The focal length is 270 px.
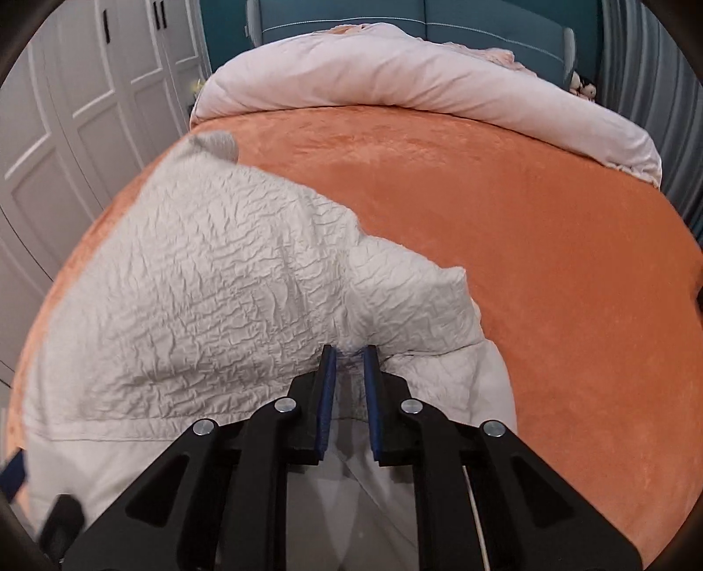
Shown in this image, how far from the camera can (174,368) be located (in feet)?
0.338

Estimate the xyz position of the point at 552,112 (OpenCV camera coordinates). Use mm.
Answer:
(578, -501, 493)

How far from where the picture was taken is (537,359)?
200 mm

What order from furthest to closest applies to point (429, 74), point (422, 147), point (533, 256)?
point (429, 74)
point (422, 147)
point (533, 256)

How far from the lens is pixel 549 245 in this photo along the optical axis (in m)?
0.289

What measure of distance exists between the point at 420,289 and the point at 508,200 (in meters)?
0.330

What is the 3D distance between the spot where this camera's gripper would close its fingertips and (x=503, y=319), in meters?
0.173

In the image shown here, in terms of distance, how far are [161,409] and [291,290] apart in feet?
0.304

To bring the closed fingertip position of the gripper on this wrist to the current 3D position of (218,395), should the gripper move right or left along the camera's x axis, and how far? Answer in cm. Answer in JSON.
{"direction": "left", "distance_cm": 6.7}

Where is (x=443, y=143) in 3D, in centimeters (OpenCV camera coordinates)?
(18.0, -28.1, 45.9)

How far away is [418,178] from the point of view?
37.0 cm

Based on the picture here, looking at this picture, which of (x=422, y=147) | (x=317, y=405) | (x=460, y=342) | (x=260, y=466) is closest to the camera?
(x=260, y=466)

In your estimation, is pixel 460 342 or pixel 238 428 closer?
pixel 238 428

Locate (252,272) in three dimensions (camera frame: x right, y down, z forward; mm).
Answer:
(-48, -7, 126)

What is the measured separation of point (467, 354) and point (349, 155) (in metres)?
0.392

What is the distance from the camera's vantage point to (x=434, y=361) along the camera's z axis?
0.423ft

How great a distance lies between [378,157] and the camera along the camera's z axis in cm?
41.3

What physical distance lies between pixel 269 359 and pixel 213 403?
0.038m

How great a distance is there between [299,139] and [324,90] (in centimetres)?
31.8

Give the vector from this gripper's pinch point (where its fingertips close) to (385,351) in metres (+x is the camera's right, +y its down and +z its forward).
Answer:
(0.016, -0.004, 0.003)

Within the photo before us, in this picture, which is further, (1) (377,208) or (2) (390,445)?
(1) (377,208)

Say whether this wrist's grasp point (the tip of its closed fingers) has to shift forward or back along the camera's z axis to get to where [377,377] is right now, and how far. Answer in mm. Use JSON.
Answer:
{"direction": "back", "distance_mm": 30}

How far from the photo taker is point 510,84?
1.606 feet

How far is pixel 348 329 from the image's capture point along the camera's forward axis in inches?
5.20

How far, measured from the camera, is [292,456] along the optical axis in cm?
6.6

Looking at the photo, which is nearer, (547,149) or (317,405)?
(317,405)

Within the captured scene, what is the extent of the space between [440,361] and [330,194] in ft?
0.920
